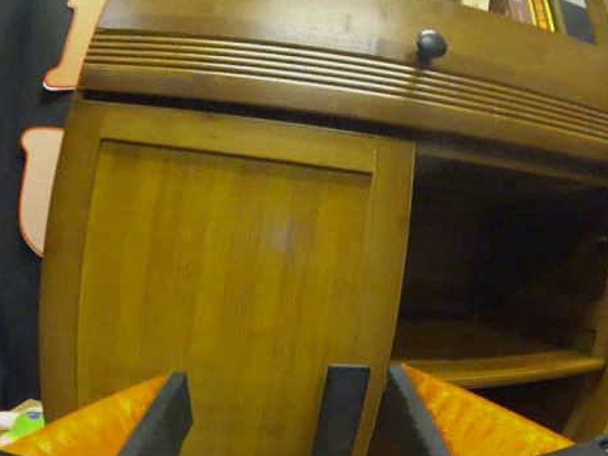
In terms of distance to the camera, which is greater: the point at column 298, row 390 or the point at column 8, row 331?
the point at column 8, row 331
In terms of distance to the camera, which is greater: the point at column 83, row 25 or the point at column 496, row 318?
the point at column 83, row 25
In terms of distance to the camera, which is greater: the point at column 55, row 5 or the point at column 125, row 240?
the point at column 55, row 5
need distance the point at column 8, row 331 to the point at column 470, row 119
In centimetres, please.
103.0cm
What is the true 3D distance from the point at column 125, row 240 to the point at column 83, row 25 (centimetres)?
76.4cm
Looking at this photo, what's the depth of the point at column 470, row 119 (centimetres)?
30.4cm
Find the distance between the point at column 55, row 5 and the point at column 496, row 318. In centimetres, please.
116.9cm
